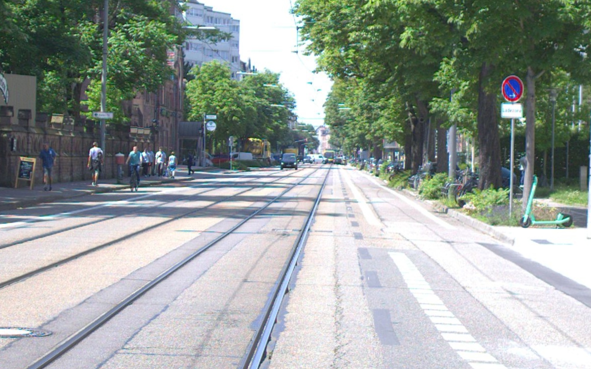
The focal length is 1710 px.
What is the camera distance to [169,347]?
1346 cm

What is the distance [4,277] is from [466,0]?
21759mm

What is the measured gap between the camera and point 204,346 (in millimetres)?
13556

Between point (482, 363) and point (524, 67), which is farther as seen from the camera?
point (524, 67)

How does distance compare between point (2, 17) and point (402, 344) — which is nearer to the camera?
point (402, 344)

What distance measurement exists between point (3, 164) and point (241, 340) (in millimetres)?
44597

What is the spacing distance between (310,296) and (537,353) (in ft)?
16.3

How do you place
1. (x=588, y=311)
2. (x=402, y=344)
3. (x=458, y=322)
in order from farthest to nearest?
(x=588, y=311) > (x=458, y=322) > (x=402, y=344)

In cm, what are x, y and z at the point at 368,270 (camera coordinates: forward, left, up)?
(2315, -98, -115)

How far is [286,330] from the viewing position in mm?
15104

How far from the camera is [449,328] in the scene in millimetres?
15567

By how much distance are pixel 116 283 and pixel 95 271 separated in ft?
5.99

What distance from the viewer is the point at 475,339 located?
14803mm

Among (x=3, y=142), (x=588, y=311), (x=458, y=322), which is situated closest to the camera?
(x=458, y=322)

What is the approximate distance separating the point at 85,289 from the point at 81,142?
2200 inches

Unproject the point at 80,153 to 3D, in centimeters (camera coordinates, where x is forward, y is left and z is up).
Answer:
(7316, 918, 130)

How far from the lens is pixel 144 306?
17.4 meters

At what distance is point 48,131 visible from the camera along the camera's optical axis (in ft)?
214

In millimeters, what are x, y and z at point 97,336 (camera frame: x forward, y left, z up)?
(14299, 1651, -1262)

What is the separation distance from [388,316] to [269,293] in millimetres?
2463

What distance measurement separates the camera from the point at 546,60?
39.6m

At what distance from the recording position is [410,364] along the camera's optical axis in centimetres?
1268

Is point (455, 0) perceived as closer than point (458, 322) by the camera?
No
